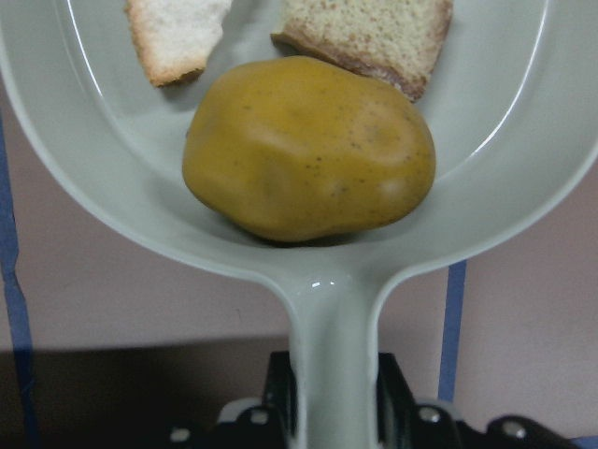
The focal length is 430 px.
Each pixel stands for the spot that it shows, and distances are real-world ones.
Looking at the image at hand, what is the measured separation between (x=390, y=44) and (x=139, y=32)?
0.098 metres

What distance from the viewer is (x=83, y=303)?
0.231 meters

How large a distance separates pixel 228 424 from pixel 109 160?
0.103 metres

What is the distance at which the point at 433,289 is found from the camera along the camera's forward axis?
9.79 inches

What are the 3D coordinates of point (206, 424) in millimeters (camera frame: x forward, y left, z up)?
(252, 55, -116)

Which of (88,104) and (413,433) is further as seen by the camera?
(88,104)

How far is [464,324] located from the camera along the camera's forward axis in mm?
255

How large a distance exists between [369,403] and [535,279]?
0.171 meters

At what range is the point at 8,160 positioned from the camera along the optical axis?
0.691 ft

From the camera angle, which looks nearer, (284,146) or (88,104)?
(284,146)

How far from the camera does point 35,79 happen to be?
141mm

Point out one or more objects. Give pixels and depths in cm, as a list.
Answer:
- pale-green dustpan (523, 141): 17.1 cm

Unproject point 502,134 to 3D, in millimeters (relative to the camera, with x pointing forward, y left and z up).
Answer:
(182, -84, 38)

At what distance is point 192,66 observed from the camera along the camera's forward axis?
17.0 cm

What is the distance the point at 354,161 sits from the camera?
133 mm

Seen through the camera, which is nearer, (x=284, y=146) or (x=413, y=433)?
(x=413, y=433)

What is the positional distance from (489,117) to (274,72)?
10.1cm

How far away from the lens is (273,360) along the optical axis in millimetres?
150
